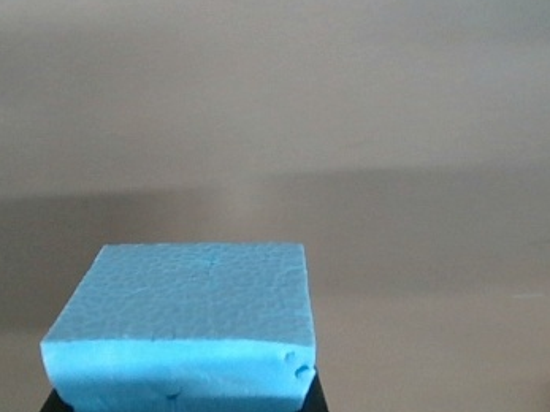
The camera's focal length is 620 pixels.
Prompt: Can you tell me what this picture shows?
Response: A foam-like block with black parts peeking out beneath it is seen in front of a plain, smooth surface with a soft shadow band across it.

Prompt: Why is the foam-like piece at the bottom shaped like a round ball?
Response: It isn't a ball; it is a blocky piece with a flat top and straight edges.

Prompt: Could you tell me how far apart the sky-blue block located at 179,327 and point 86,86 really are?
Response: About 6.1 inches

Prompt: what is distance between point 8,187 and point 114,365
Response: About 6.6 inches

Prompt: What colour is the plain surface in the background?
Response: It is a greyish beige.

